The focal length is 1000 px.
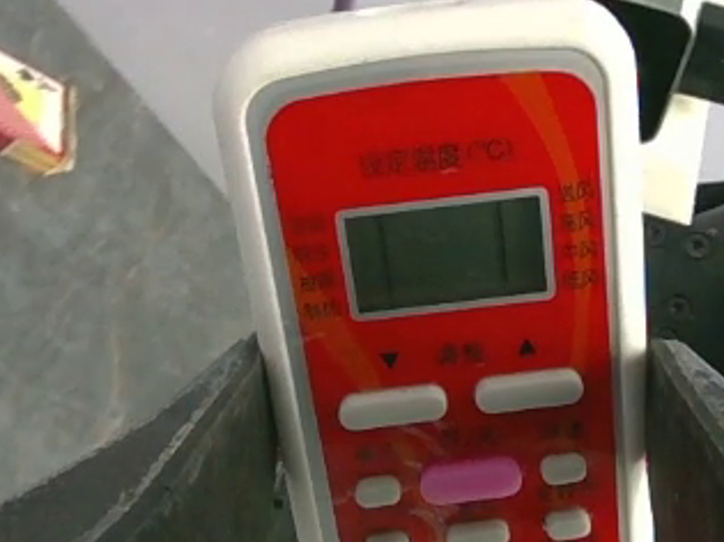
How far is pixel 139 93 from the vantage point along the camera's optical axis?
0.774 metres

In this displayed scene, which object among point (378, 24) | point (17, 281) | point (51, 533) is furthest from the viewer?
point (17, 281)

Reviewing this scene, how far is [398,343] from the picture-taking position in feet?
0.439

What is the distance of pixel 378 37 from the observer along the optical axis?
12.0 cm

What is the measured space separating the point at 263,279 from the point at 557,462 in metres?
0.048

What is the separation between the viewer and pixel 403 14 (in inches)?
4.80

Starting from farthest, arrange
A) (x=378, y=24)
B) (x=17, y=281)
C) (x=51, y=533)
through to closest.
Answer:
(x=17, y=281) > (x=378, y=24) > (x=51, y=533)

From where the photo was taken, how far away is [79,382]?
1.952 feet

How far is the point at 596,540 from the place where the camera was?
0.143 metres

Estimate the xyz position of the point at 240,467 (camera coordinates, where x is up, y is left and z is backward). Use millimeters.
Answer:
(-22, 13, -116)

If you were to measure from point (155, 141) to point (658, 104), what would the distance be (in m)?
0.574

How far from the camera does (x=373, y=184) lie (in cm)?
12.6

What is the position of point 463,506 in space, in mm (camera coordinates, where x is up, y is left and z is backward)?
(-34, -15, -143)

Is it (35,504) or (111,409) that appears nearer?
(35,504)

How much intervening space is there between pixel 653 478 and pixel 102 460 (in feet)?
0.234

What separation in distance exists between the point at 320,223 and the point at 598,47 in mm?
41

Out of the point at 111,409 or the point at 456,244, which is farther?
the point at 111,409

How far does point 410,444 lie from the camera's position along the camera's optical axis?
13.9 centimetres

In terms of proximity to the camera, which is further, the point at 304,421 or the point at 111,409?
the point at 111,409

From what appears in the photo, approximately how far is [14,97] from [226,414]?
0.570 m

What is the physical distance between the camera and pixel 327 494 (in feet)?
0.468

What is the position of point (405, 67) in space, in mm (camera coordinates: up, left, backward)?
(25, -6, -120)

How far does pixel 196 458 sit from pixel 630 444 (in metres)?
0.066
